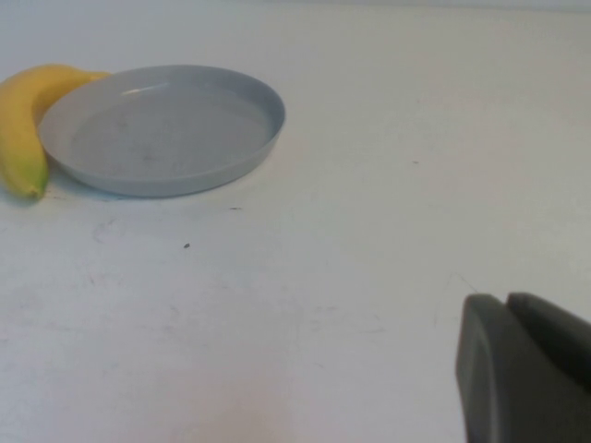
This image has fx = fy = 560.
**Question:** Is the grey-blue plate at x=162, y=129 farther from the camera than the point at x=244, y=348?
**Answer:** yes

